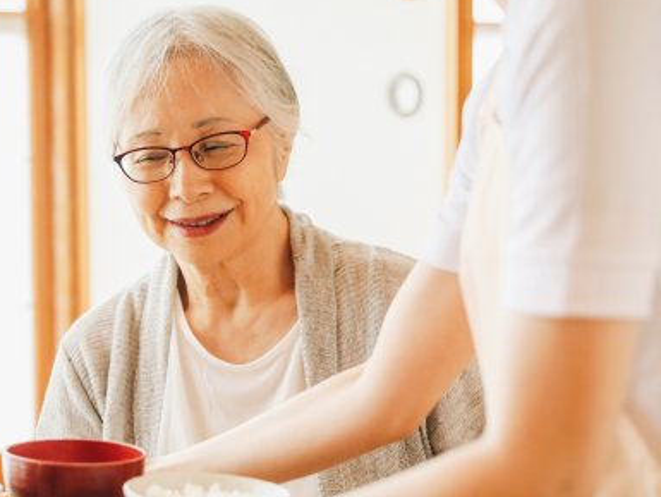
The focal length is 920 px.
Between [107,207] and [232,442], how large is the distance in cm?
324

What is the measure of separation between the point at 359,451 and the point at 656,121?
2.21 ft

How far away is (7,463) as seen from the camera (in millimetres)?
1102

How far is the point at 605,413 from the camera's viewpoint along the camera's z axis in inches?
25.1

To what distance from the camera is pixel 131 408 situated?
5.90 ft

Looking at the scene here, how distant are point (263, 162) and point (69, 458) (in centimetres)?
75

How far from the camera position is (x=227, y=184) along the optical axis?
173 centimetres

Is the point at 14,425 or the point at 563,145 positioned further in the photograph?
the point at 14,425

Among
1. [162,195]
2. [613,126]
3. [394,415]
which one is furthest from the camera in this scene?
[162,195]

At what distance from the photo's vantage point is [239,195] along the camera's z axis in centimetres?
174

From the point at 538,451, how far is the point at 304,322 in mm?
1107

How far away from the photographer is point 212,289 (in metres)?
1.86

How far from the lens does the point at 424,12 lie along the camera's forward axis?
3.64m

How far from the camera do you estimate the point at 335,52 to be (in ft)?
13.1

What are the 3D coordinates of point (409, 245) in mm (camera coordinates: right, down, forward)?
(323, -14, 3823)

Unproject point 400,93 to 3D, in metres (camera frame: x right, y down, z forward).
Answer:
(0.29, -0.63, 3.80)

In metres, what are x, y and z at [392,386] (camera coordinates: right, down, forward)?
(0.07, 0.16, 1.10)

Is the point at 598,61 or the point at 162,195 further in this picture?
the point at 162,195

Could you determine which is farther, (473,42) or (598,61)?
(473,42)

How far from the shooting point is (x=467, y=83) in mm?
3551

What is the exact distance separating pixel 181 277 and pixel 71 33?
2.68m

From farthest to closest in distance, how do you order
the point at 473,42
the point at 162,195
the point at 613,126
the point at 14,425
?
the point at 14,425
the point at 473,42
the point at 162,195
the point at 613,126

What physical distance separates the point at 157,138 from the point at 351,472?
0.70 metres
